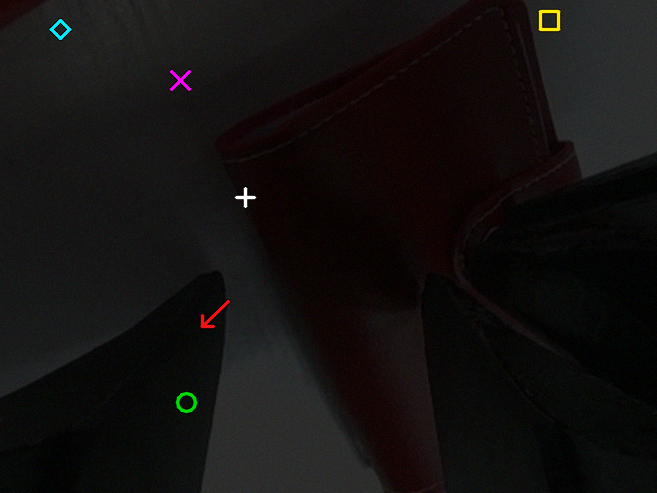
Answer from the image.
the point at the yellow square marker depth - 16.7 centimetres
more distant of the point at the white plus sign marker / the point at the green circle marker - the point at the white plus sign marker
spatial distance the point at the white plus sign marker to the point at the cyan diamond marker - 4.9 centimetres
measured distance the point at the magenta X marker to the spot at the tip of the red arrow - 4.7 centimetres
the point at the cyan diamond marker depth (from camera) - 12.1 centimetres
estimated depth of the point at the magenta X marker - 13.3 centimetres
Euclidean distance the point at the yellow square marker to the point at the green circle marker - 12.3 centimetres
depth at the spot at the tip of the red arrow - 12.5 centimetres
